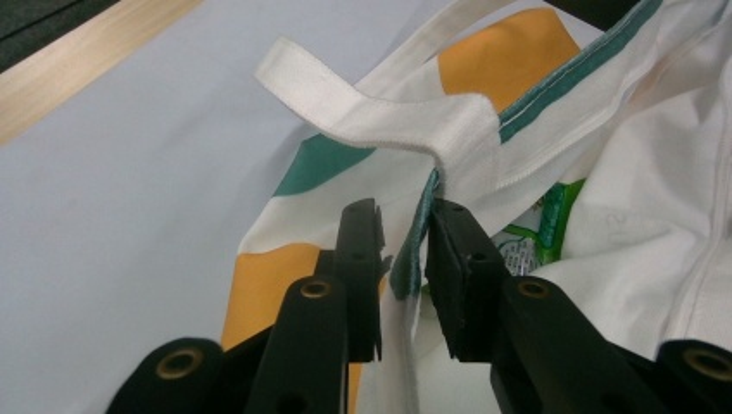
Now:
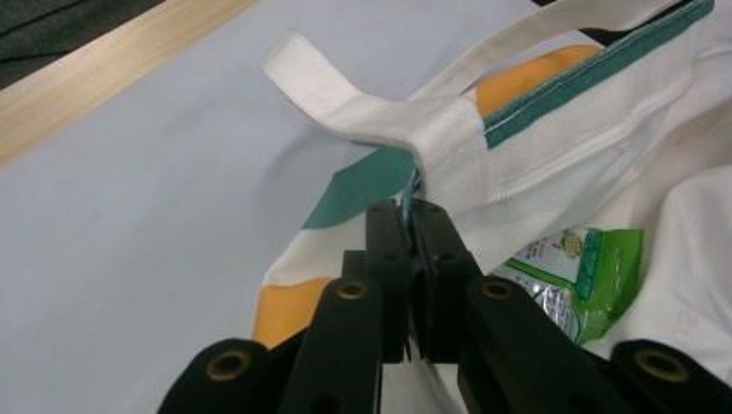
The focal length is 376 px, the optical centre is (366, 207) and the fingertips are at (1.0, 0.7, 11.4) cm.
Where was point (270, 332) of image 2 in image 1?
[245, 299]
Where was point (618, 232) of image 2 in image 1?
[576, 183]
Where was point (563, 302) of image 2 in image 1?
[526, 250]
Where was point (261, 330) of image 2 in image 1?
[237, 298]
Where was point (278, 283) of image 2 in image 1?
[253, 251]
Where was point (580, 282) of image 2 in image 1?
[543, 232]
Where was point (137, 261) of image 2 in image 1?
[114, 241]
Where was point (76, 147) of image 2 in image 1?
[47, 141]
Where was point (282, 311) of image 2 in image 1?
[256, 278]
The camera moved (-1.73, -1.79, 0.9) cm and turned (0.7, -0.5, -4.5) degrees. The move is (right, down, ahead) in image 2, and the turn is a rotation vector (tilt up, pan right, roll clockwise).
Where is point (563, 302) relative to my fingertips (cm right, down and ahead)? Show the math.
Same point in image 1: (526, 250)
Lens distortion: small
Without the rotation = (526, 250) rotated by (-0.7, 0.5, 4.5) degrees = (526, 267)
Disparity in x = 526 − 563 = -37 px
Pixels from centre = 526 − 366 = 160 px
Depth = (focal length × move right − pixels from centre × move ahead) ÷ disparity = (376 × (-1.73) − 160 × 0.9) ÷ (-37) = (-650.48 − 144) ÷ (-37) = -794.48 ÷ (-37) = 21.5 cm
Right of the camera ≈ 11.4 cm
Down from the camera ≈ 5.5 cm
From the fingertips = (right, down, depth) − fingertips = (11.4, 5.5, 21.5) − (1.0, 0.7, 11.4) = (10.4, 4.8, 10.1) cm
Between the fingers? no
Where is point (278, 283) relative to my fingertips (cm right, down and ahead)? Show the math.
Same point in image 1: (253, 251)
Lens distortion: small
Without the rotation = (253, 251) rotated by (-0.7, 0.5, 4.5) degrees = (253, 247)
Disparity in y = 247 − 283 = -36 px
Pixels from centre = 247 − 207 = 40 px
Depth = (focal length × move down − pixels from centre × move ahead) ÷ disparity = (376 × (-1.79) − 40 × 0.9) ÷ (-36) = (-673.04 − 36) ÷ (-36) = -709.04 ÷ (-36) = 19.7 cm
Right of the camera = (x − centre x) × depth ÷ focal length = (278 − 366) × 19.7 ÷ 376 = -4.6 cm
Down from the camera = (y − centre y) × depth ÷ focal length = (283 − 207) × 19.7 ÷ 376 = 4.0 cm
From the fingertips = (right, down, depth) − fingertips = (-4.6, 4.0, 19.7) − (1.0, 0.7, 11.4) = (-5.6, 3.3, 8.3) cm
Between the fingers? no
